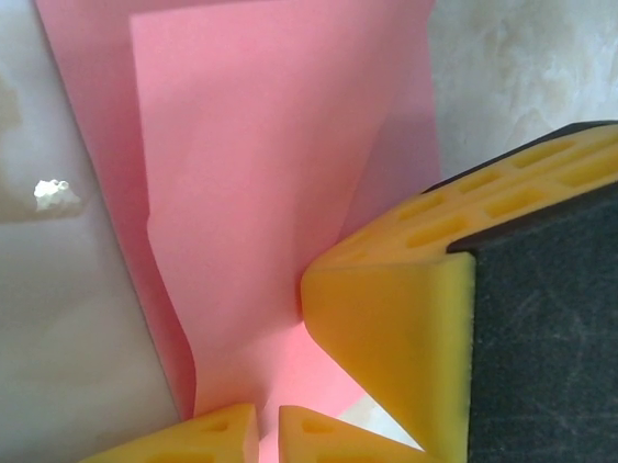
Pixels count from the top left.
(1) If the end effector wanted to touch the pink paper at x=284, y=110, how should it shift along each of its own axes? In inches, please. Tell me briefly.
Solution: About 0.1 inches right, 2.4 inches up and 1.0 inches forward.
